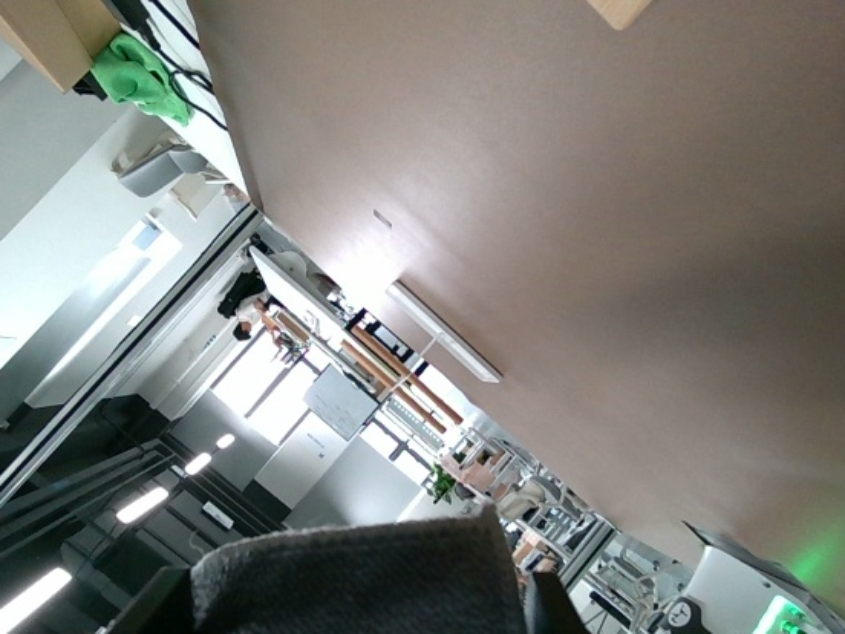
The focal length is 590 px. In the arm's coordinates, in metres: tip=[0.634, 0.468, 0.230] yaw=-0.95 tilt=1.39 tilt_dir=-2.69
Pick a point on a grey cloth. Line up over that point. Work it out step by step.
Grey cloth: pixel (381, 628)
Spot straight below the gripper: (836, 14)
Offset right in the picture ~ 0.008 m, ignoring height (the point only appears left of the landing spot because of the viewpoint)
Offset up in the picture ~ 0.023 m, ignoring height (the point only appears below the landing spot because of the viewpoint)
Picture right, in the arm's axes = (cos(yaw), sin(yaw)) = (cos(-0.95), sin(-0.95)) = (0.582, -0.813)
Picture up, in the arm's axes = (-sin(yaw), cos(yaw)) = (0.813, 0.582)
Move = offset right * picture right + offset up * picture up = 0.008 * (0.582, -0.813) + 0.023 * (0.813, 0.582) = (0.023, 0.007) m
Target = tip + move = (0.634, 0.468) + (0.023, 0.007) = (0.657, 0.475) m
Distance to move = sqrt(0.023**2 + 0.007**2) = 0.024 m
Lined up already (within 0.02 m)? 0.024 >= 0.02, so no
